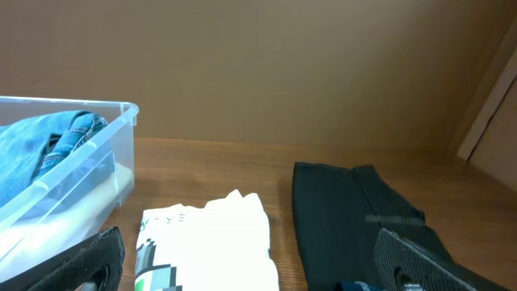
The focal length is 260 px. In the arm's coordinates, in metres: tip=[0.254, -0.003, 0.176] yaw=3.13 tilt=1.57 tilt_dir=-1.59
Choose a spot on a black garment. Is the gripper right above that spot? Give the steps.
Black garment: pixel (347, 210)
Going straight down, the gripper lands: below the picture
Error right in the picture ≈ 0.135 m
Error up in the picture ≈ 0.215 m
Picture right, in the arm's axes = (cos(yaw), sin(yaw)) = (cos(3.13), sin(3.13)) = (-1.000, 0.012)
Picture up, in the arm's axes = (-sin(yaw), cos(yaw)) = (-0.012, -1.000)
Move = error right × picture right + error up × picture up = 0.135 × (-1.000, 0.012) + 0.215 × (-0.012, -1.000) = (-0.138, -0.213) m
Target = tip + move = (0.254, -0.003) + (-0.138, -0.213) = (0.116, -0.216) m
Length of the move = √((-0.138)² + (-0.213)²) = 0.254 m
Lined up (within 0.02 m)? 0.254 ≥ 0.02, so no
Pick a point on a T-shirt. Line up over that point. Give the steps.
T-shirt: pixel (214, 238)
Going straight down, the gripper lands: below the picture
Error right in the picture ≈ -0.038 m
Error up in the picture ≈ 0.161 m
Picture right, in the arm's axes = (cos(yaw), sin(yaw)) = (cos(3.13), sin(3.13)) = (-1.000, 0.012)
Picture up, in the arm's axes = (-sin(yaw), cos(yaw)) = (-0.012, -1.000)
Move = error right × picture right + error up × picture up = -0.038 × (-1.000, 0.012) + 0.161 × (-0.012, -1.000) = (0.036, -0.161) m
Target = tip + move = (0.254, -0.003) + (0.036, -0.161) = (0.290, -0.164) m
Length of the move = √(0.036² + (-0.161)²) = 0.165 m
Lined up already (within 0.02 m)? 0.165 ≥ 0.02, so no
